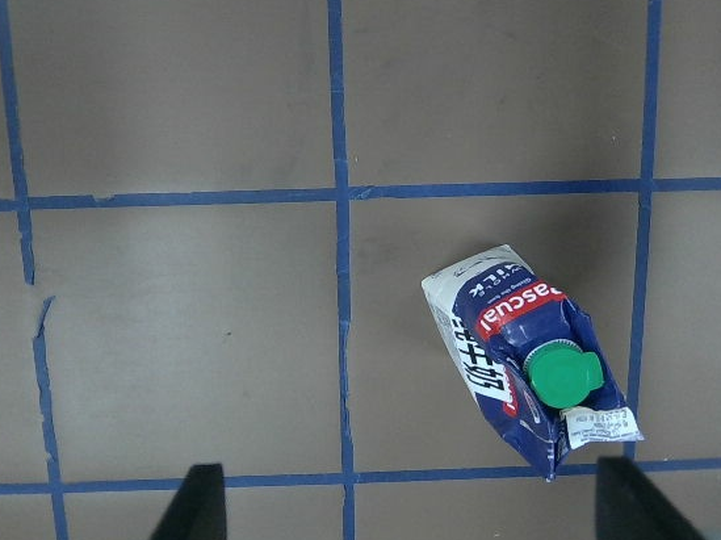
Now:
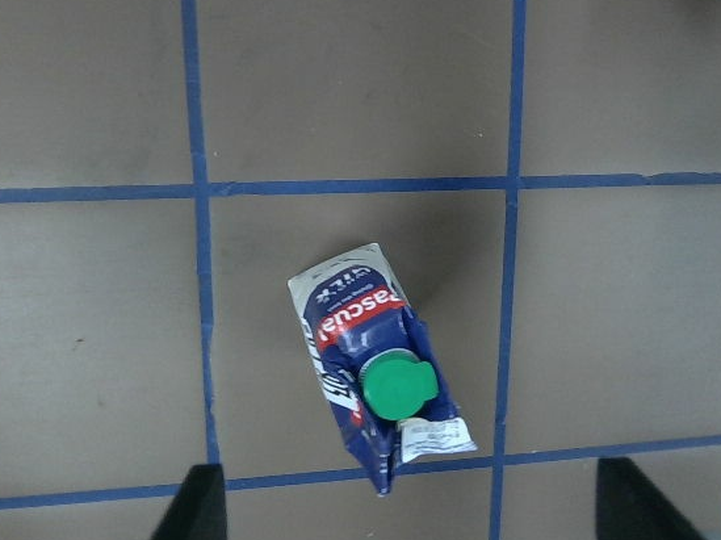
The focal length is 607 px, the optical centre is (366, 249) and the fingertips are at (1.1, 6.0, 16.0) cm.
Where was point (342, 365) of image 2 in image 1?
[508, 354]
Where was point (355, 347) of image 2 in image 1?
[517, 338]
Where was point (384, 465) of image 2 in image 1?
[551, 451]
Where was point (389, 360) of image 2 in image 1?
[554, 350]
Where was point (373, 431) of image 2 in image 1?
[537, 419]
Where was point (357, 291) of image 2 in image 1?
[515, 284]
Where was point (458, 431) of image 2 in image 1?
[626, 420]
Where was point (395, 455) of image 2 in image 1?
[562, 442]
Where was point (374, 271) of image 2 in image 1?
[524, 267]
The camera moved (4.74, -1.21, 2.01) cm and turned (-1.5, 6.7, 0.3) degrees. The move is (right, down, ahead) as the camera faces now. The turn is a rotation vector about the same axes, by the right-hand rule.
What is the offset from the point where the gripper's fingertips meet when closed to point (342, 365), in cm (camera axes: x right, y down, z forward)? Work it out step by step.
Match in image 1: (508, 354)
Lens distortion: small
Corrected for the turn = (508, 354) rotated by (1.5, -6.7, -0.3) degrees = (435, 335)
Parallax in x = 435 − 342 = 93 px
Pixels from centre = 435 − 366 = 69 px
Depth = (focal length × move right − pixels from centre × move ahead) / parallax = (607 × 4.74 − 69 × 2.01) / 93 = (2877.18 − 138.69) / 93 = 2738.49 / 93 = 29.4 cm
Right of the camera = (x − centre x) × depth / focal length = (342 − 366) × 29.4 / 607 = -1.2 cm
Down from the camera = (y − centre y) × depth / focal length = (365 − 249) × 29.4 / 607 = 5.6 cm
Offset = (right, down, depth) − fingertips = (-1.2, 5.6, 29.4) − (1.1, 6.0, 16.0) = (-2.3, -0.4, 13.4) cm
Would the fingertips close on that exact spot? no
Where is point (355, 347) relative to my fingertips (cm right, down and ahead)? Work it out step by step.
Match in image 1: (517, 338)
Lens distortion: small
Corrected for the turn = (517, 338) rotated by (1.5, -6.7, -0.3) degrees = (443, 319)
Parallax in x = 443 − 355 = 88 px
Pixels from centre = 443 − 366 = 77 px
Depth = (focal length × move right − pixels from centre × move ahead) / parallax = (607 × 4.74 − 77 × 2.01) / 88 = (2877.18 − 154.77) / 88 = 2722.41 / 88 = 30.9 cm
Right of the camera = (x − centre x) × depth / focal length = (355 − 366) × 30.9 / 607 = -0.6 cm
Down from the camera = (y − centre y) × depth / focal length = (347 − 249) × 30.9 / 607 = 5.0 cm
Offset = (right, down, depth) − fingertips = (-0.6, 5.0, 30.9) − (1.1, 6.0, 16.0) = (-1.7, -1.0, 14.9) cm
Would the fingertips close on that exact spot? no
